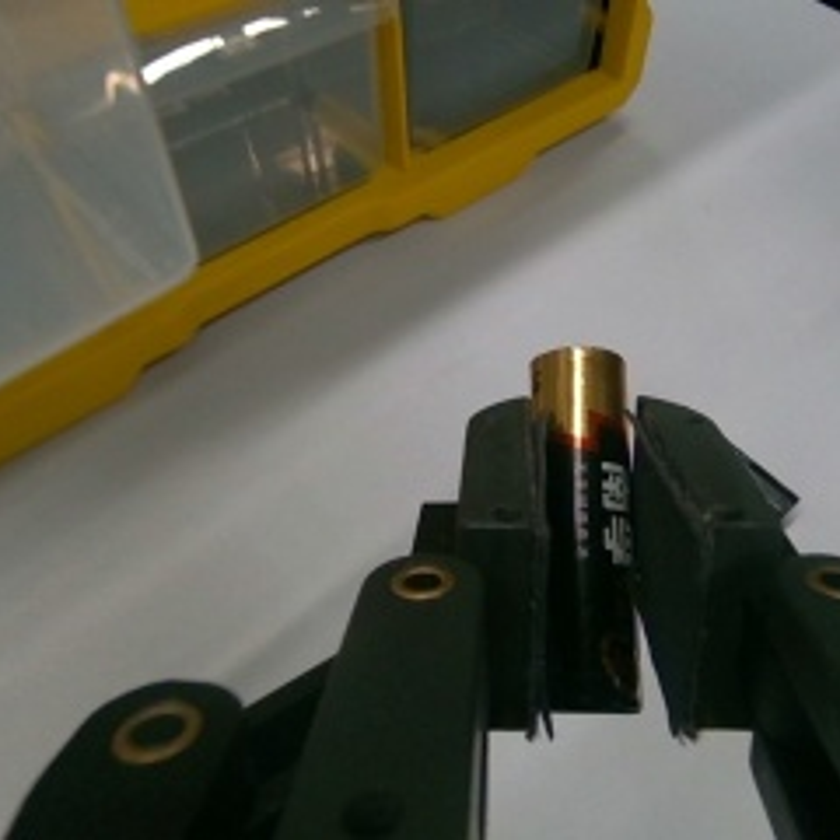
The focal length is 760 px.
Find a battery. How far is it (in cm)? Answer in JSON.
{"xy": [579, 376], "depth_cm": 9.4}
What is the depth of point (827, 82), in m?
0.402
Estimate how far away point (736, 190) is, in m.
0.345
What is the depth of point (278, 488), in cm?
24.2
